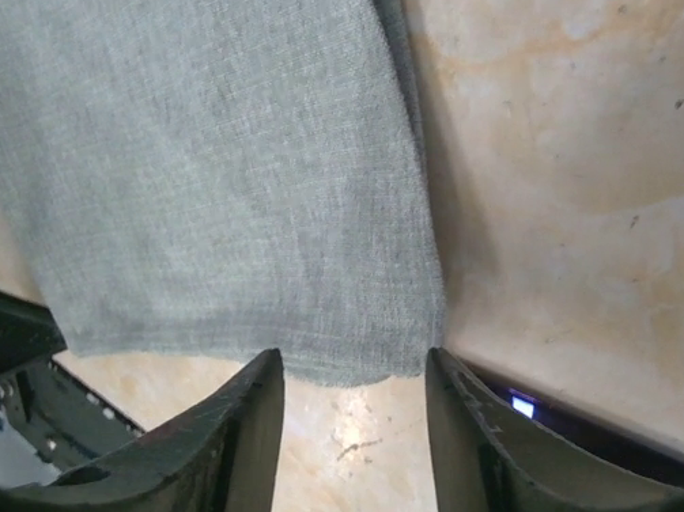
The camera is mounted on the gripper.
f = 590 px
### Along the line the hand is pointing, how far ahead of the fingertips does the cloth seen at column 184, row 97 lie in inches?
3.4

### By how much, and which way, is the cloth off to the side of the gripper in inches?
left: 2.2

